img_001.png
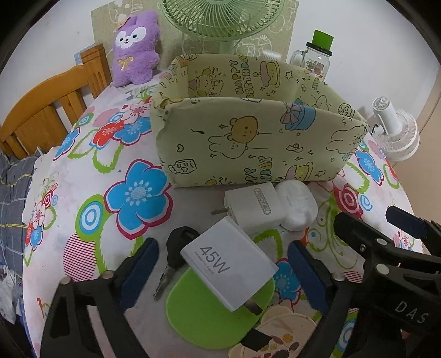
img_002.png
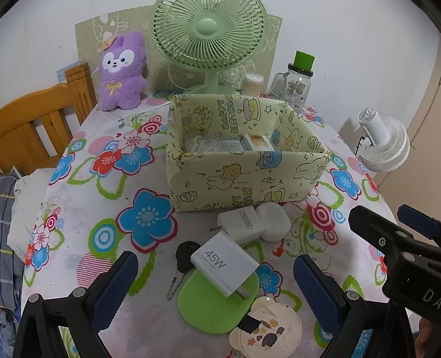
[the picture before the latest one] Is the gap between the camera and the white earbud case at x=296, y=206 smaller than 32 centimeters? Yep.
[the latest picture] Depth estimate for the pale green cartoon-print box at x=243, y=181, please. 21.4 centimeters.
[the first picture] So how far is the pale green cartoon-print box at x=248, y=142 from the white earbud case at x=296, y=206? 7.8 centimeters.
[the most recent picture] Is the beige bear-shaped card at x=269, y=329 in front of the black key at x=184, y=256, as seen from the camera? Yep.
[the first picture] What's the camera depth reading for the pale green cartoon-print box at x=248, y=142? 12.5 centimeters.
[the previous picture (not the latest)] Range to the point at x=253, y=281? 10.2 centimeters.
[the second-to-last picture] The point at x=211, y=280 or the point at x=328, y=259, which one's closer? The point at x=211, y=280.
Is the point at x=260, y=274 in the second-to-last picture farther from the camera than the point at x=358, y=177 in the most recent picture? Nope.
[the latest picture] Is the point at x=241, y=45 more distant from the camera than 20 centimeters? Yep.
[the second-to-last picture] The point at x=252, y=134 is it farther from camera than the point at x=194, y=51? Nope.
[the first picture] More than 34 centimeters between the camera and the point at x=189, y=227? Nope.
